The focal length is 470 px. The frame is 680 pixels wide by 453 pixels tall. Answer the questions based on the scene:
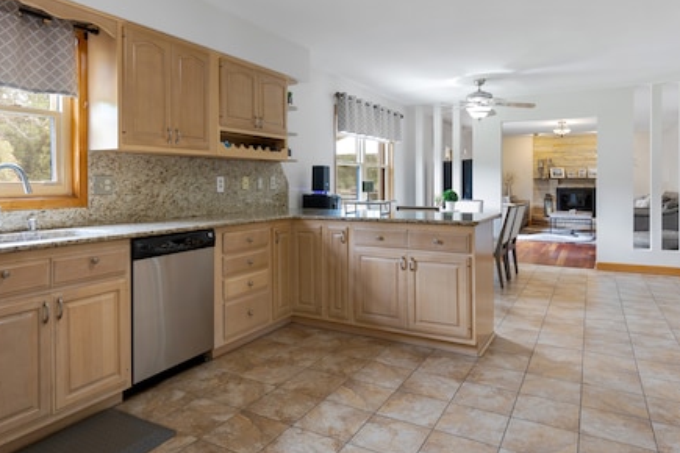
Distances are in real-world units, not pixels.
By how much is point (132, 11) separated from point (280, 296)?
215 cm

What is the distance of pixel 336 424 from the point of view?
2.27 metres

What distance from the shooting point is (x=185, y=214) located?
343 cm

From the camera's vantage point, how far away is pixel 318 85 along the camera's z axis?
5089mm

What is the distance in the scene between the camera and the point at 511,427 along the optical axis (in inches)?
88.7

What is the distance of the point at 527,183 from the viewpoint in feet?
39.9

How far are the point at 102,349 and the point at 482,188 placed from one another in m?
5.88

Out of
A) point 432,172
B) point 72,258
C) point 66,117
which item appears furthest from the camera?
point 432,172

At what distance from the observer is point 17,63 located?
236 centimetres

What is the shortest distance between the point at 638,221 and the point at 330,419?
5.59m

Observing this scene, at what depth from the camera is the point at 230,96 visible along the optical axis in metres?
3.40

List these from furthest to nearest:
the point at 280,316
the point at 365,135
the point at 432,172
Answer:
the point at 432,172 > the point at 365,135 > the point at 280,316

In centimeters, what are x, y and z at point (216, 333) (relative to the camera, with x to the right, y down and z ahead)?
(-79, 67, 303)

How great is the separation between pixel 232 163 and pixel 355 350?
1.78 meters

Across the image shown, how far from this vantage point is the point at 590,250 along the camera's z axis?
811 centimetres

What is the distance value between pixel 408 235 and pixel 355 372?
3.15ft

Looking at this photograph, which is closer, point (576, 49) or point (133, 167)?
point (133, 167)

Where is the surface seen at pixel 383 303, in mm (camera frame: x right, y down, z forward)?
(304, 539, 3386)

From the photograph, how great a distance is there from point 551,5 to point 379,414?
2949 millimetres

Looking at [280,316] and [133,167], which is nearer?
[133,167]

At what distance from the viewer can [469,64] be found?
496cm

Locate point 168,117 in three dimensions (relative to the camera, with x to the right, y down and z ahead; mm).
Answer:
(-1084, -686, 2929)
